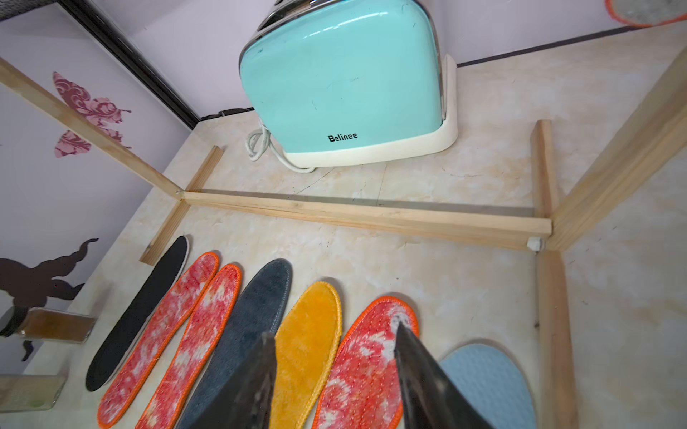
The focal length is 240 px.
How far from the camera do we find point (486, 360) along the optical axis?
0.666ft

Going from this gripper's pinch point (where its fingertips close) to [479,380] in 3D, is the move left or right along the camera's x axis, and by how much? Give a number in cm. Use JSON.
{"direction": "right", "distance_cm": 11.9}

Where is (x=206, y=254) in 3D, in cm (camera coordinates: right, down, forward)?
(-21.5, 7.5, 40.4)

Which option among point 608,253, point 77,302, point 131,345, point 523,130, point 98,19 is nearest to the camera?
point 608,253

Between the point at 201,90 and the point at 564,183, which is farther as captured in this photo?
the point at 201,90

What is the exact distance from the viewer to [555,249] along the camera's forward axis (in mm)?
205

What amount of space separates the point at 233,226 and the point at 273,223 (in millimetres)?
87

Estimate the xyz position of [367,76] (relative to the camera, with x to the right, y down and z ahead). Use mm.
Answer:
(35, -130, 259)

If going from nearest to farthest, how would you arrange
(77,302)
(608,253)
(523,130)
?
(608,253), (523,130), (77,302)

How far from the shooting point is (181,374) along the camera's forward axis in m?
0.31

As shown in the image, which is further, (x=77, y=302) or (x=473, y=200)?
(x=77, y=302)

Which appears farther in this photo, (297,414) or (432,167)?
(432,167)

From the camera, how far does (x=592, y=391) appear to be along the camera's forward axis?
17.3cm

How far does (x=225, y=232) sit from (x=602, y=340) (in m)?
0.47

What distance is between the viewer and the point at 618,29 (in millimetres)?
328

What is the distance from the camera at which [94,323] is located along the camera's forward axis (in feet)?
1.47

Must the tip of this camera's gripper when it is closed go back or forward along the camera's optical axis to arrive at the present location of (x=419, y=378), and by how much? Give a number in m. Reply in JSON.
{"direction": "back", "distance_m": 0.020}

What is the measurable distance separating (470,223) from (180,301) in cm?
41.6

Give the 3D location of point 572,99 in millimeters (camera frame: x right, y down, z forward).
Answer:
(288, -121, 290)

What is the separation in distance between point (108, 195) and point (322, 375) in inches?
27.98

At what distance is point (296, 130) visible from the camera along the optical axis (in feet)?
1.15

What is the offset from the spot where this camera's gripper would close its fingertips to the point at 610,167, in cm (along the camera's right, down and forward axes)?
(15.3, -7.1, 3.8)

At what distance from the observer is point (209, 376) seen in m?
0.29

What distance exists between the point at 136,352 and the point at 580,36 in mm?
787

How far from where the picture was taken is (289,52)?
0.860 ft

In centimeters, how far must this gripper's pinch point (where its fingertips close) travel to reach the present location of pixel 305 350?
19.3

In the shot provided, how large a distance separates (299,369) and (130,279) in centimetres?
42.6
